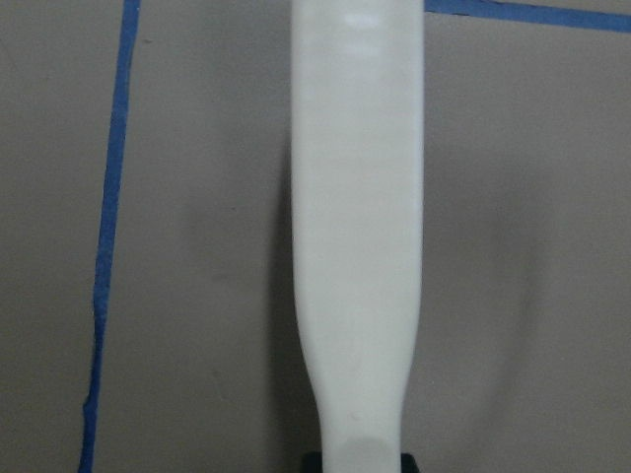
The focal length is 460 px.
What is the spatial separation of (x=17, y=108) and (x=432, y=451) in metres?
0.326

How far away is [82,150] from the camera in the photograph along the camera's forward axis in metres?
0.275

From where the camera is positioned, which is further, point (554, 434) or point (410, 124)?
point (554, 434)

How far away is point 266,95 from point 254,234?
8.3 centimetres

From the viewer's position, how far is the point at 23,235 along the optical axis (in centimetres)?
27.7

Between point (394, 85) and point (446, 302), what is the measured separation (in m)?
0.186

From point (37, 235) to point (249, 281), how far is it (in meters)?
0.132

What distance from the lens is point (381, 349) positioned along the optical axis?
118 millimetres

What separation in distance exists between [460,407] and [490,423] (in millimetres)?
20

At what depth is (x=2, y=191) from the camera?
0.907 ft

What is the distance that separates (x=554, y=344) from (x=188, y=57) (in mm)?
278

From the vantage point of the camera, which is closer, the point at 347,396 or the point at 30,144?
the point at 347,396

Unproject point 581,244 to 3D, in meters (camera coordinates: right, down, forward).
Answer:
(0.157, 0.006, 0.270)

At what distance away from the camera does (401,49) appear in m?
0.114

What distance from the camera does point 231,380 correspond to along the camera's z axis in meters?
0.277

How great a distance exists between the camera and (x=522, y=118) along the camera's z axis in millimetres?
268

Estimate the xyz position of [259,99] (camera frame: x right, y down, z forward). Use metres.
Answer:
(-0.034, -0.081, 0.272)

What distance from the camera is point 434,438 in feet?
0.902

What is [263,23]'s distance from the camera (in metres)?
0.270

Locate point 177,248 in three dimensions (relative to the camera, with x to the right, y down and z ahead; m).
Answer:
(-0.084, 0.008, 0.276)

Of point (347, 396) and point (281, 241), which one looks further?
point (281, 241)
